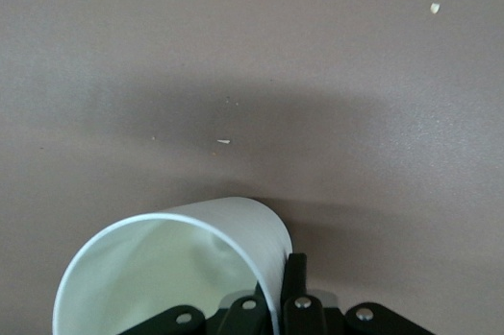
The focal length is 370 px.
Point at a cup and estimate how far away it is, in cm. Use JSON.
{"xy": [192, 254], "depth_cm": 19.3}
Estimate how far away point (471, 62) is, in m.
0.186
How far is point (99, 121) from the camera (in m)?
0.201
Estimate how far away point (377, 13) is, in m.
0.189
